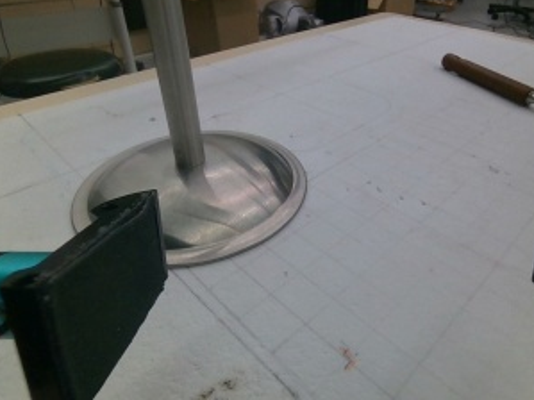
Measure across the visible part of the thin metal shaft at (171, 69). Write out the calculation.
True size ≈ 1.9 cm
Opposite edges: (157, 72), (190, 66)
Size in the image = √((190 − 157)² + (72 − 66)²) = 34 px
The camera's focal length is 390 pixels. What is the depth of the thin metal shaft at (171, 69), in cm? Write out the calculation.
Depth = focal length × true size / size in the image = 390 × 1.9 / 34 = 21.8 cm
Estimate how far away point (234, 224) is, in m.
0.227
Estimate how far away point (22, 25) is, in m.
1.347
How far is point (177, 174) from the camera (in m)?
0.259
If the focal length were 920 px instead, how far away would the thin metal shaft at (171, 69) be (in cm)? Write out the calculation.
Depth = focal length × true size / size in the image = 920 × 1.9 / 34 = 51.4 cm
